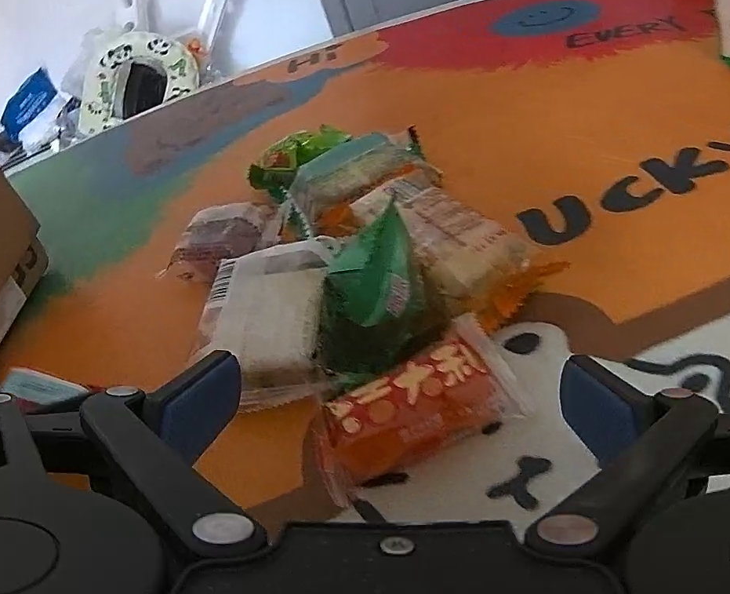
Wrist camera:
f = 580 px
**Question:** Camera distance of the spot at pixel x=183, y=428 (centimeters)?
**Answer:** Approximately 11.3 cm.

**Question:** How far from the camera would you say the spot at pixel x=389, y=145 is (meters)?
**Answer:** Approximately 0.291 m.

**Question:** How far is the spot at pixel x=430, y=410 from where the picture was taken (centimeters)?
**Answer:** Approximately 16.6 cm.

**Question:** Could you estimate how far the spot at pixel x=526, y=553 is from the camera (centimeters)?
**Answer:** Approximately 5.6 cm.

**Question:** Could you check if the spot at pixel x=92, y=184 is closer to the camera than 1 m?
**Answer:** Yes.

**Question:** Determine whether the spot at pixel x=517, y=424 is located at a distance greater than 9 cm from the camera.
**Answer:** Yes.

